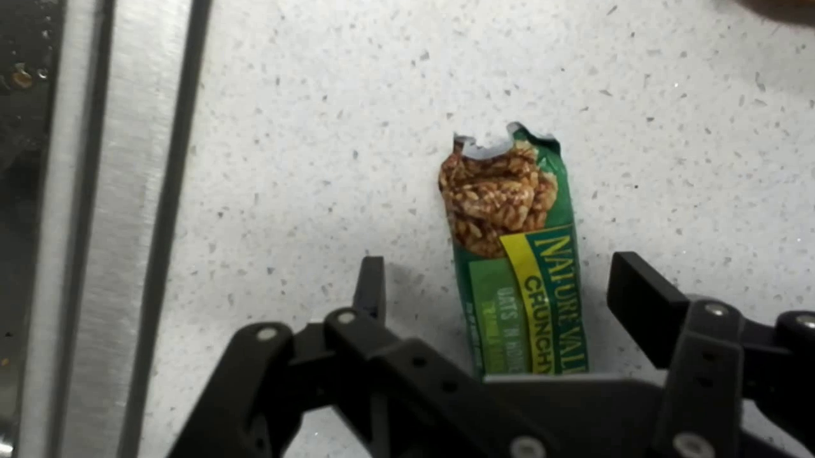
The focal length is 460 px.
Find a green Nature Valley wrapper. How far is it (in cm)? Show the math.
Position in the image: (502, 182)
Edge pixels: (455, 262), (576, 243)
Size in pixels = sqrt((576 - 455)^2 + (262 - 243)^2) = 122 px
Actual size ≈ 3.9 cm
Distance = focal length * actual size / size in pixels = 460 * 3.9 / 122 = 14.7 cm
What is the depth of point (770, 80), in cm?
16.1
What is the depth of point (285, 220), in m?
0.171
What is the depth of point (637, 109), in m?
0.163
